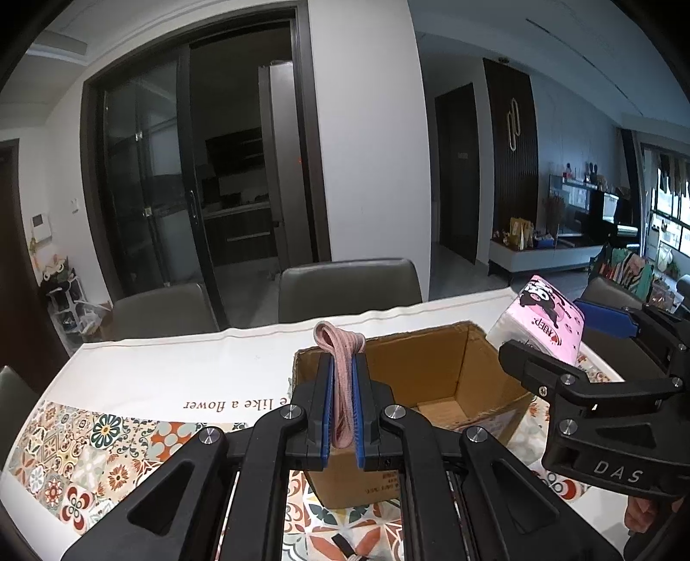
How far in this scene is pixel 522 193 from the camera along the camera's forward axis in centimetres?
211.4

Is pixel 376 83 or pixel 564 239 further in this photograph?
pixel 564 239

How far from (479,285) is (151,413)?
8.278 ft

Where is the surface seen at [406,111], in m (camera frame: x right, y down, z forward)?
(0.339, -0.945, 1.117)

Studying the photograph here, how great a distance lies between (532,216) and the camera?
2.235m

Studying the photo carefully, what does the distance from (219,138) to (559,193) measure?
413.3 cm

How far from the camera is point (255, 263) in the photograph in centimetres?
320.1

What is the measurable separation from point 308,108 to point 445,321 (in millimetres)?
1160

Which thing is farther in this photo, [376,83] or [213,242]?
[213,242]

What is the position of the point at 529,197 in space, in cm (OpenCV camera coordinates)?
(196.3, -100.1, 213.6)

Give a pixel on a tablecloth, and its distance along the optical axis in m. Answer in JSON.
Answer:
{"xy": [137, 380], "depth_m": 0.448}

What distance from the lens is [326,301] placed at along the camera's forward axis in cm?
66.7

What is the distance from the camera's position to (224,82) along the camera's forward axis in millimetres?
2216

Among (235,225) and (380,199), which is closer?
(380,199)

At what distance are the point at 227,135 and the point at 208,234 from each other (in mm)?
1306

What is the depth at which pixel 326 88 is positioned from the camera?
102.7cm

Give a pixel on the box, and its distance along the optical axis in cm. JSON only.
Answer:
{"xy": [414, 397], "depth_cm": 35.7}

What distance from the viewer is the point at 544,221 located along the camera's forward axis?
221.0cm

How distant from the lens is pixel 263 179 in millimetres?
3125
